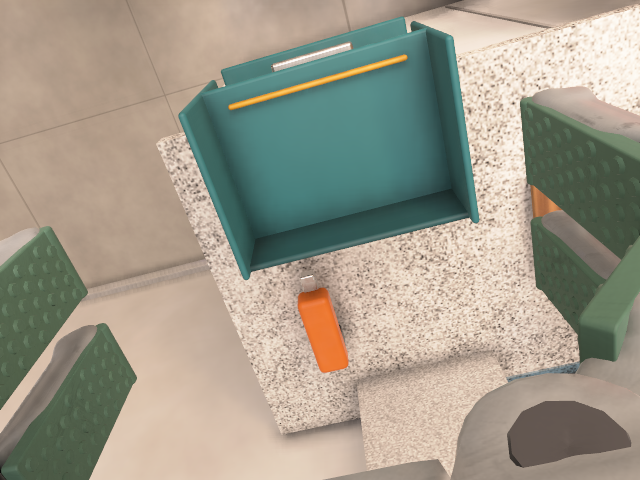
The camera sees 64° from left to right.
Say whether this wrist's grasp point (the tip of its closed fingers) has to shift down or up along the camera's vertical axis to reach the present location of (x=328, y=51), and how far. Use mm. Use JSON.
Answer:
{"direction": "up", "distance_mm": 225}

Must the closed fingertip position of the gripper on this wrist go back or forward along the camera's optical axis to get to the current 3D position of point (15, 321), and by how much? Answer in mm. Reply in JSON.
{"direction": "back", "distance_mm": 24}

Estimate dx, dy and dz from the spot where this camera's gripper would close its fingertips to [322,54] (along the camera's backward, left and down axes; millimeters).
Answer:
(-470, -7, -222)

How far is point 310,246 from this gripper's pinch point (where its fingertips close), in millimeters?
442

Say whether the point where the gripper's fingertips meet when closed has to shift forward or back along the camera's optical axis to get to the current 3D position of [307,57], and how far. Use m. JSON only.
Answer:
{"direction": "forward", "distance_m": 0.471}

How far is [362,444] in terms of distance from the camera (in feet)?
3.202

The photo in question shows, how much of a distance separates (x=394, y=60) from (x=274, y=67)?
0.152 meters

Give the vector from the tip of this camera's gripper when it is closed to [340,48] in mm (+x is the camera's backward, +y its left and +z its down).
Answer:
(-467, -28, -228)

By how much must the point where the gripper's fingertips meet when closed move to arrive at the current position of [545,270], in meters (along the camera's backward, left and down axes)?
(0.005, -0.059, 0.003)

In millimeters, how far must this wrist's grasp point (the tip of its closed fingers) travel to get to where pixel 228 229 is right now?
409

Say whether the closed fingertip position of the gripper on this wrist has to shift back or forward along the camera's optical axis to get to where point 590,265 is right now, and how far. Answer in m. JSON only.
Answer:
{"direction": "back", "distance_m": 0.026}

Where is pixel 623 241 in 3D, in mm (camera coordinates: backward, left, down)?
(-83, -50, 0)

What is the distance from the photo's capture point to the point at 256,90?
54.8cm

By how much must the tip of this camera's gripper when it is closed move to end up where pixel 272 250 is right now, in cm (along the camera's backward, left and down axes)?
(-45.9, 5.1, 0.8)

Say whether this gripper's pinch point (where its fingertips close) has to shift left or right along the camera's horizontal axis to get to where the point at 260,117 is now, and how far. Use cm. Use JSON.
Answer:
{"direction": "left", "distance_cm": 6.1}

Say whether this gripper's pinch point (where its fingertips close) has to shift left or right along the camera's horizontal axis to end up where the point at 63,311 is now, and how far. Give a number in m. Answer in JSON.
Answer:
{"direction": "left", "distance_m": 0.056}

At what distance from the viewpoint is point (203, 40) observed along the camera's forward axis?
151.6cm

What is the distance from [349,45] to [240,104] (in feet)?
0.499

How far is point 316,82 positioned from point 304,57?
0.079 m

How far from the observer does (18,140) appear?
164.2 centimetres
